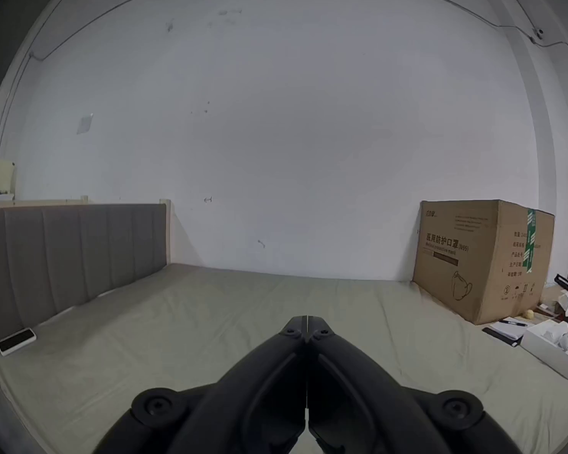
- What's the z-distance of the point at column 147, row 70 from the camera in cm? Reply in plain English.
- The camera is separated from the point at column 147, row 70 by 117.6 cm.
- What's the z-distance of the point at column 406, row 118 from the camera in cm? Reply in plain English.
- The camera is separated from the point at column 406, row 118 by 106.8 cm.
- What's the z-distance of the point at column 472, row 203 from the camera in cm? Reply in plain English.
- The camera is separated from the point at column 472, row 203 by 66.8 cm.
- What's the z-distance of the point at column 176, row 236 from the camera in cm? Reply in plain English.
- The camera is separated from the point at column 176, row 236 by 124.8 cm.
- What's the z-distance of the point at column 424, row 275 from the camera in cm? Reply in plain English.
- The camera is separated from the point at column 424, row 275 by 102.7 cm.
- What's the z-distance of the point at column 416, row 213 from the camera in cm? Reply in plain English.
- The camera is separated from the point at column 416, row 213 by 112.3 cm.
